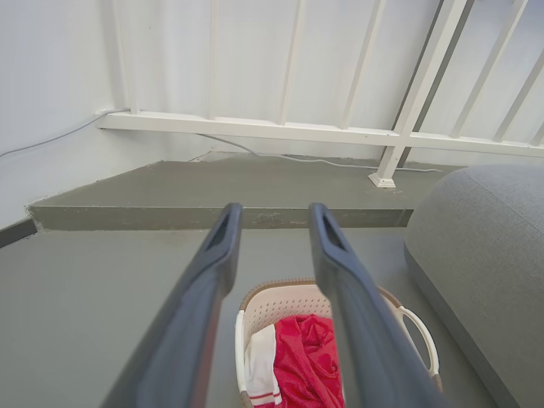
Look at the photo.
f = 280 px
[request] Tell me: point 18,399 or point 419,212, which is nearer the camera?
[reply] Point 18,399.
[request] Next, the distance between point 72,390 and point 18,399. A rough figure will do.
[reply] 0.08 metres.
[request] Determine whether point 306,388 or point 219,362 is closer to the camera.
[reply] Point 306,388.
